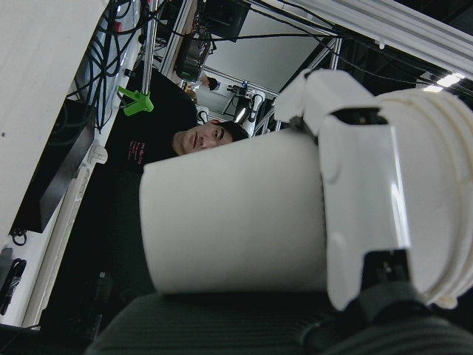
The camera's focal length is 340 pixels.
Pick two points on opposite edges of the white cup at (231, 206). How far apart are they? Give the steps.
Actual span ≈ 5.2 cm
Edge pixels: (230, 144), (233, 291)
Apparent span = √((233 − 230)² + (291 − 144)²) = 147 px
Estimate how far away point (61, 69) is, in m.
0.38
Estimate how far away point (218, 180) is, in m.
0.12
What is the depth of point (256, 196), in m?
0.11
